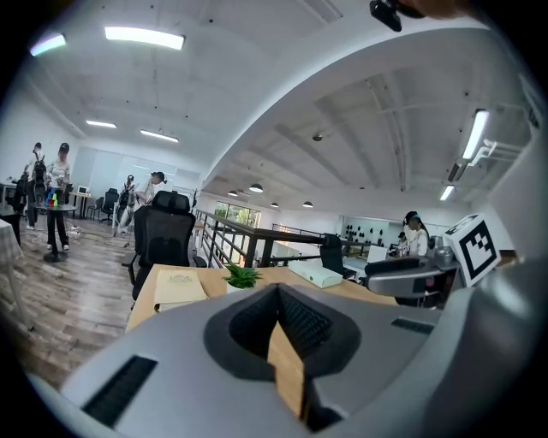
Query: When you look at this picture and think about how far things are from the camera, which would you say is nearer, the spot at <231, 113> or the point at <243, 275>?
Result: point at <243, 275>
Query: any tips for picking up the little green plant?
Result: Grip it low by its pot with light force, and keep it upright so the leaves don't get crushed.
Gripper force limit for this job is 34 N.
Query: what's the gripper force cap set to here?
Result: The gripper force is capped at 34 N.
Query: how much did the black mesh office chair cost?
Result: can't tell from a photo
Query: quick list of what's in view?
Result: A desk with a small green plant and a tan book-like item, black office chairs, a railing, ceiling lights, a black-and-white marker and several people.
